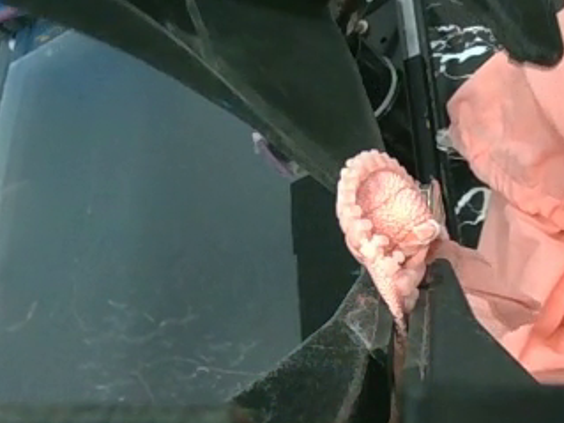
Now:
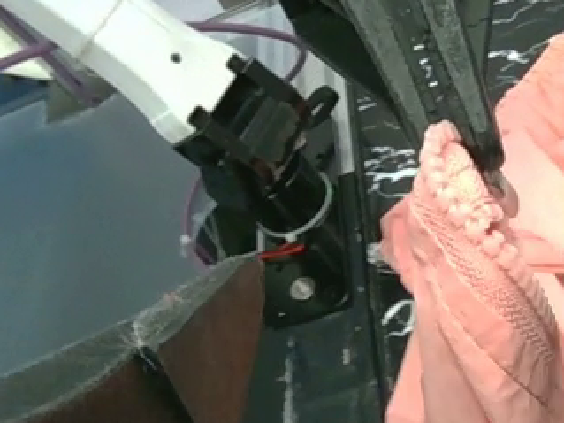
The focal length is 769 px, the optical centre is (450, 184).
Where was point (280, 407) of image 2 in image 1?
hidden
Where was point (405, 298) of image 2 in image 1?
[477, 185]
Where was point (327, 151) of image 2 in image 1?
[392, 34]
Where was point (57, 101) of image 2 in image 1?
hidden
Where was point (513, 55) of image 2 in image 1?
out of view
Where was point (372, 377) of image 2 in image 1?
hidden
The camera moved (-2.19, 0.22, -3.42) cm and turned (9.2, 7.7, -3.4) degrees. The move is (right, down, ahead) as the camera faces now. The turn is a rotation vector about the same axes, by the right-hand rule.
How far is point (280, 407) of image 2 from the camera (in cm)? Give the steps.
In image 1: hidden, so can't triangulate
Depth by eye ≈ 52.5 cm
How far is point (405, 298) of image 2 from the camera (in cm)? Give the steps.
In image 1: (477, 185)
Lens distortion: small
Corrected for the turn = (477, 185) rotated by (-9.2, -7.7, 3.4) degrees = (369, 308)
Shift in x = 369 − 405 = -36 px
Pixels from centre = 369 − 450 = -81 px
Depth = (focal length × move right − pixels from centre × move ahead) ÷ shift = (769 × (-2.19) − (-81) × (-3.42)) ÷ (-36) = (-1684.11 − 277.02) ÷ (-36) = -1961.13 ÷ (-36) = 54.5 cm
